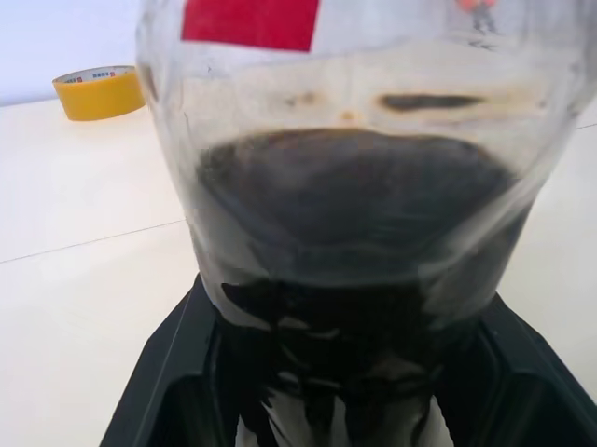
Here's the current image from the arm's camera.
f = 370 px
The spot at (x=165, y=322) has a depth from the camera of 72 mm.
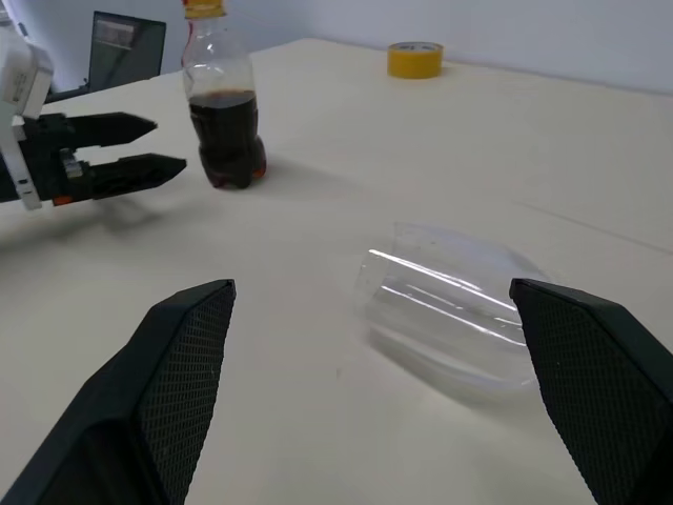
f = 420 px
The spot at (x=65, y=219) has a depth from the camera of 354 mm.
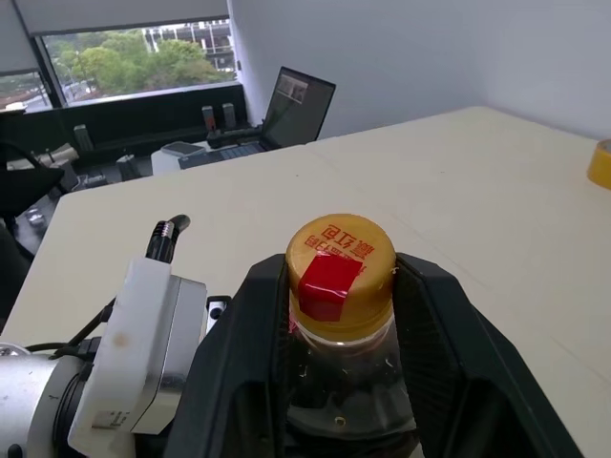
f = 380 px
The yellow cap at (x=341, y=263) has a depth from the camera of 89 mm.
